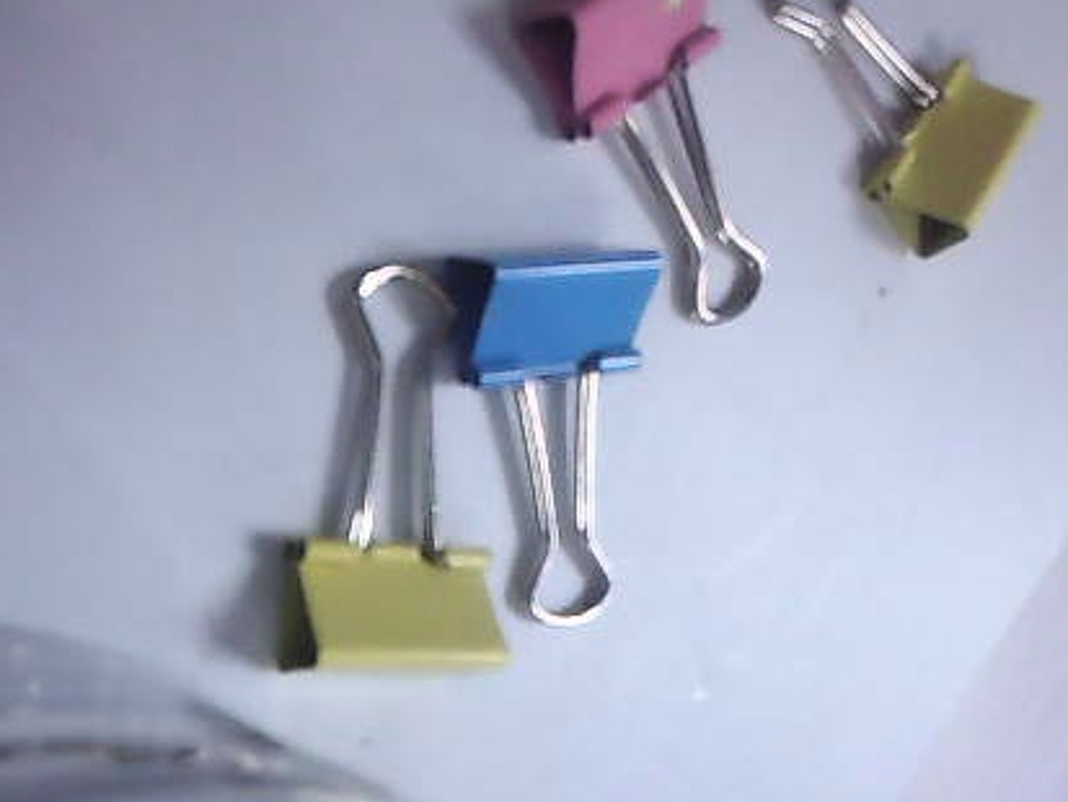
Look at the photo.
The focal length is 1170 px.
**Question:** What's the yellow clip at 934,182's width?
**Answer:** 1.6 cm

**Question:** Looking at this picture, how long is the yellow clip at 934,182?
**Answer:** 2.6 cm

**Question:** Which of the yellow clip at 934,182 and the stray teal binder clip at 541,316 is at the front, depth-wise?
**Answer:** The stray teal binder clip

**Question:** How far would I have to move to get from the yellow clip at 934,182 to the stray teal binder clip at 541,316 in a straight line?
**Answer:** 7.6 cm

